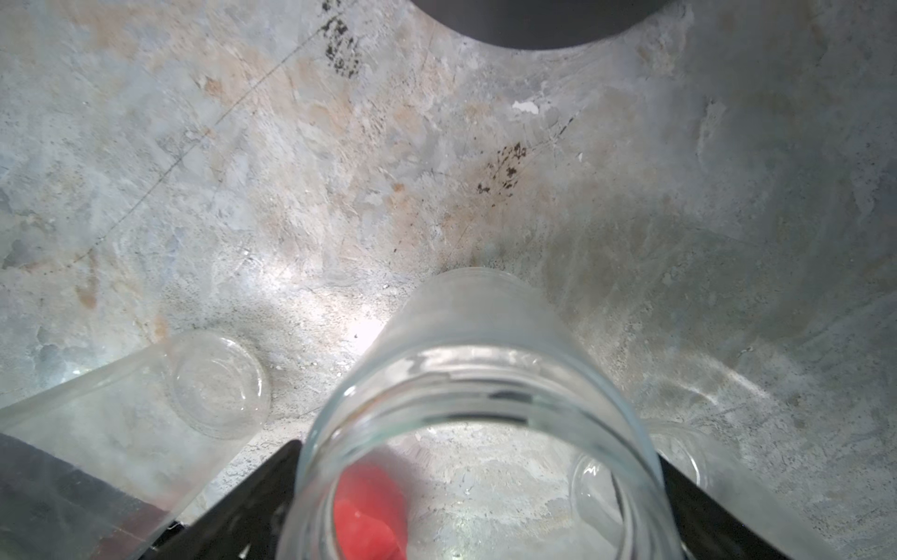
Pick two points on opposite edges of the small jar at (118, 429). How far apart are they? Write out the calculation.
Real span ≈ 9.9 cm
Edges: (94, 370), (161, 533)
Apparent span = √((161 - 94)² + (533 - 370)²) = 176 px
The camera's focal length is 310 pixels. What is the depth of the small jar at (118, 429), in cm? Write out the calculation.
Distance = focal length · real span / apparent span = 310 · 9.9 / 176 = 17.4 cm
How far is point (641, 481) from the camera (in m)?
0.07
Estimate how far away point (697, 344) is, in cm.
15.8
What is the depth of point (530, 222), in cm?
15.0
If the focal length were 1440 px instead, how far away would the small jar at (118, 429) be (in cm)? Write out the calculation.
Distance = focal length · real span / apparent span = 1440 · 9.9 / 176 = 81.0 cm
